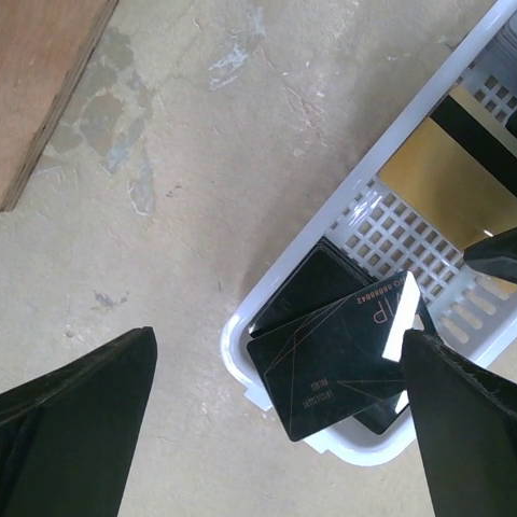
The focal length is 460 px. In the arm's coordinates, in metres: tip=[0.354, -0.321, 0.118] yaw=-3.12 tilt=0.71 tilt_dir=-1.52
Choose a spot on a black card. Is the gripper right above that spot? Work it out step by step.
Black card: pixel (326, 358)
Where the gripper would land: (286, 294)
Offset right in the image ≈ 0.019 m
Offset up in the image ≈ -0.029 m
Image right, in the arm's axes = (cos(yaw), sin(yaw)) = (cos(-3.12), sin(-3.12)) = (-1.000, -0.022)
Image up, in the arm's axes = (-sin(yaw), cos(yaw)) = (0.022, -1.000)
Move = offset right × image right + offset up × image up = 0.019 × (-1.000, -0.022) + (-0.029) × (0.022, -1.000) = (-0.020, 0.029) m
Goal = tip + move = (0.354, -0.321) + (-0.020, 0.029) = (0.334, -0.292) m
Length of the move = √((-0.020)² + 0.029²) = 0.035 m
Lined up (within 0.02 m)? 0.035 ≥ 0.02, so no
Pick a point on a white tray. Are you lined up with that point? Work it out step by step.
White tray: pixel (368, 221)
Where the gripper would land: (286, 294)
Offset right in the image ≈ 0.041 m
Offset up in the image ≈ 0.033 m
Image right, in the arm's axes = (cos(yaw), sin(yaw)) = (cos(-3.12), sin(-3.12)) = (-1.000, -0.022)
Image up, in the arm's axes = (-sin(yaw), cos(yaw)) = (0.022, -1.000)
Move = offset right × image right + offset up × image up = 0.041 × (-1.000, -0.022) + 0.033 × (0.022, -1.000) = (-0.040, -0.034) m
Goal = tip + move = (0.354, -0.321) + (-0.040, -0.034) = (0.314, -0.355) m
Length of the move = √((-0.040)² + (-0.034)²) = 0.052 m
Lined up (within 0.02 m)? 0.052 ≥ 0.02, so no
